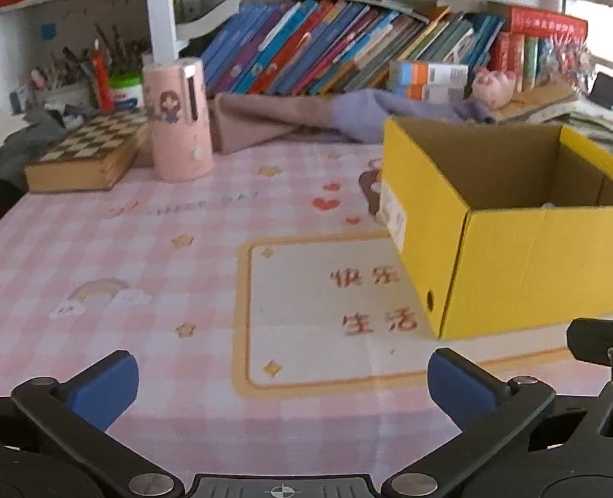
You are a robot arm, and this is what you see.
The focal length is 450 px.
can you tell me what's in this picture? an open gripper faces a desk with an open cardboard box, a chessboard-patterned box, a pink cylindrical container and a row of books at the back.
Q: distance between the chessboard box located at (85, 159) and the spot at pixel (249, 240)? About 11.7 inches.
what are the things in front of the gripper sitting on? a desk with a pink checkered cover
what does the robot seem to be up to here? it's hard to say for sure, but the open, empty gripper may be about to handle something on the desk.
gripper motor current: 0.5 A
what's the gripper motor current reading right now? 0.5 A
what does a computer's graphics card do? it handles the work of drawing images and video for the screen.
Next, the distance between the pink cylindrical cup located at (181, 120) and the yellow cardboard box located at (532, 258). About 18.0 inches.
